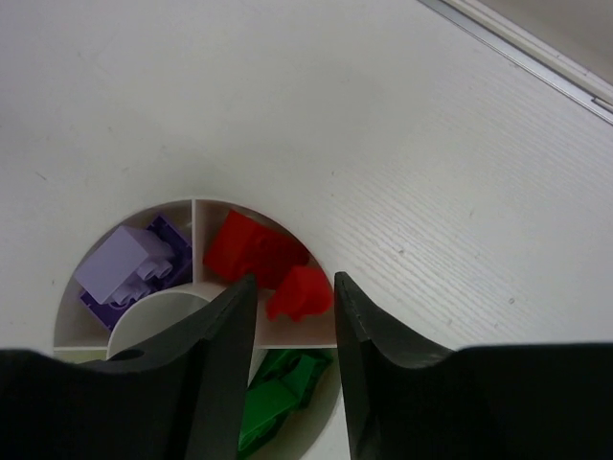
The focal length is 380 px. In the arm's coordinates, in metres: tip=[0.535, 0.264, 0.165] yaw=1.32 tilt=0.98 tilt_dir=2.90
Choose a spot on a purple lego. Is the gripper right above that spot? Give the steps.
Purple lego: at (109, 311)
Where the gripper would land: (298, 279)
Error right in the image ≈ -0.103 m
Error up in the image ≈ -0.016 m
Image right, in the arm's axes = (cos(yaw), sin(yaw)) = (cos(1.32), sin(1.32)) = (0.248, 0.969)
Image up, in the arm's axes = (-sin(yaw), cos(yaw)) = (-0.969, 0.248)
Move = error right × image right + error up × image up = -0.103 × (0.248, 0.969) + (-0.016) × (-0.969, 0.248) = (-0.010, -0.104) m
Target = tip + move = (0.535, 0.264) + (-0.010, -0.104) = (0.525, 0.160) m
Distance to move = √((-0.010)² + (-0.104)²) = 0.104 m
Lined up (within 0.02 m)? 0.104 ≥ 0.02, so no
